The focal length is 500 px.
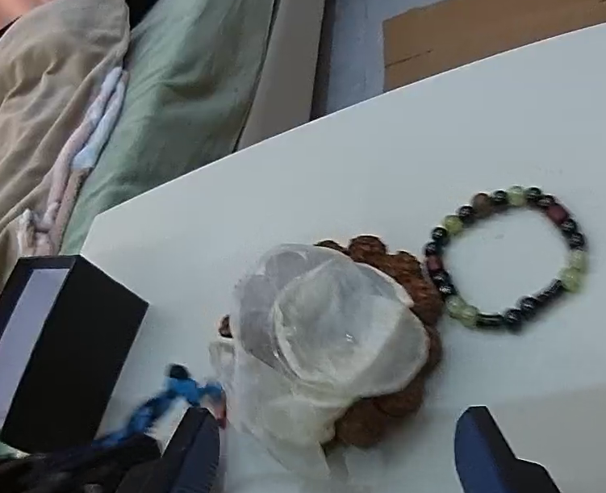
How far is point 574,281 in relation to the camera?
160 millimetres

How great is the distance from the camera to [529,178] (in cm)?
19.9

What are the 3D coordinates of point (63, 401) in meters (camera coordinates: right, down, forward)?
(-0.138, 0.085, 0.251)

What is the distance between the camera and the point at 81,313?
0.265 meters

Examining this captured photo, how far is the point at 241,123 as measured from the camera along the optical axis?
0.738 m

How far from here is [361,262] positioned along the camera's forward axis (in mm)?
196

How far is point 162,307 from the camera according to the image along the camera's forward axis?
0.973 feet

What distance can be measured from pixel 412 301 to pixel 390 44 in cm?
116.2

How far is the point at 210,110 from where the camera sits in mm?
673

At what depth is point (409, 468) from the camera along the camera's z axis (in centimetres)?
16.0

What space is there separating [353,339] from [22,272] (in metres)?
0.277

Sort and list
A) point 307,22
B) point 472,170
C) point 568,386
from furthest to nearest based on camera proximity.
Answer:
point 307,22 > point 472,170 > point 568,386

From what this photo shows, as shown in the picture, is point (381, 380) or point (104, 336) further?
point (104, 336)

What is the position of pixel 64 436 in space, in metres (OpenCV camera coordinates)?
(-0.139, 0.106, 0.248)

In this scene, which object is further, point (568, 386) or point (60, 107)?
point (60, 107)

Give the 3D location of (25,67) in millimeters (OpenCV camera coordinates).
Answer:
(-428, -284, 647)

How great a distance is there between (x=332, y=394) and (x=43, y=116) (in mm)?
614

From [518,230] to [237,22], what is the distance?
2.514 feet

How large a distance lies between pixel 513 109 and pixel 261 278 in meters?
0.150

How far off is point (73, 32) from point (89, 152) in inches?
11.38

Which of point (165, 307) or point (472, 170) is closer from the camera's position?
point (472, 170)

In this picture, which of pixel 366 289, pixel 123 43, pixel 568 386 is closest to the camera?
pixel 568 386

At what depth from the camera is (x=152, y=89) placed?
605mm
